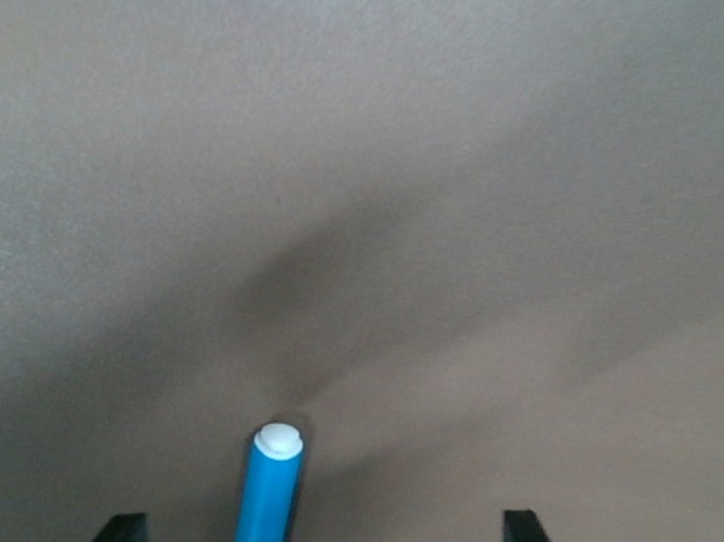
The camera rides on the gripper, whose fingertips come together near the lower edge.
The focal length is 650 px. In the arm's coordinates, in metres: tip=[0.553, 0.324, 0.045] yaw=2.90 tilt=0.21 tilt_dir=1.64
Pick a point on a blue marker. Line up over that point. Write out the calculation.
Blue marker: at (277, 448)
Going straight down, the gripper lands at: (323, 430)
Gap right in the image: about -0.014 m
Gap up in the image: about 0.000 m
Image right, in the arm's axes = (cos(yaw), sin(yaw)) = (cos(2.90), sin(2.90)) = (-0.971, 0.239)
Image up, in the arm's axes = (-sin(yaw), cos(yaw)) = (-0.239, -0.971)
Move = gap right * image right + gap up * image up = -0.014 * (-0.971, 0.239) + 0.000 * (-0.239, -0.971) = (0.014, -0.003) m
Target = tip + move = (0.553, 0.324) + (0.014, -0.003) = (0.567, 0.321) m
Distance to move = sqrt(0.014^2 + (-0.003)^2) = 0.014 m
Lined up before the move (within 0.02 m)? 0.014 < 0.02, so yes
